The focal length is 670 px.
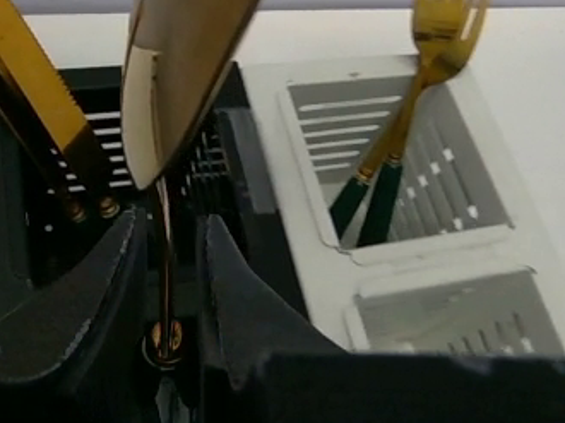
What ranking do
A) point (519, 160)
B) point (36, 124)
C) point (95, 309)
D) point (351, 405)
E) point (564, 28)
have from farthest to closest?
point (564, 28) → point (519, 160) → point (36, 124) → point (95, 309) → point (351, 405)

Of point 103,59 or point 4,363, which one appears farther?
point 103,59

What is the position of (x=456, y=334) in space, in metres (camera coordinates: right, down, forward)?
(0.077, 0.054, 0.318)

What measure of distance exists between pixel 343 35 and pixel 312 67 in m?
0.20

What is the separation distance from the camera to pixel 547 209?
0.46 metres

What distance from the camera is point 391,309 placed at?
0.896ft

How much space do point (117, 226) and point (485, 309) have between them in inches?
8.00

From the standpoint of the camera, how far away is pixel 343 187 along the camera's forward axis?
31.9cm

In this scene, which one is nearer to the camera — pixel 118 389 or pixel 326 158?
pixel 118 389

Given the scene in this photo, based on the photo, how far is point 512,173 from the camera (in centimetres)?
28.9

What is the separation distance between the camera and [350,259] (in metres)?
0.25

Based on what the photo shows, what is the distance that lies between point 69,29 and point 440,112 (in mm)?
241

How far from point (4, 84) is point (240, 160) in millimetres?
90

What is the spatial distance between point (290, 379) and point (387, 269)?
22.0 centimetres

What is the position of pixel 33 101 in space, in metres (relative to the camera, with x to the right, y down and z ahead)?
(-0.088, -0.039, 0.227)

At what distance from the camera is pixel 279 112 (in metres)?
0.27

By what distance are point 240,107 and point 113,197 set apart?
0.06 meters

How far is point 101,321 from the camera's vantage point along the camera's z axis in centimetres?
8.6

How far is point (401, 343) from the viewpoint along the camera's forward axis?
34.7 cm

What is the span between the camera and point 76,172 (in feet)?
0.82

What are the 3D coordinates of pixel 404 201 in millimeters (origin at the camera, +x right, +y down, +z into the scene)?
(60, -6, 347)

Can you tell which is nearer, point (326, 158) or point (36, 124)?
point (36, 124)

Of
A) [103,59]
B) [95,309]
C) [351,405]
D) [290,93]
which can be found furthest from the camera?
[103,59]
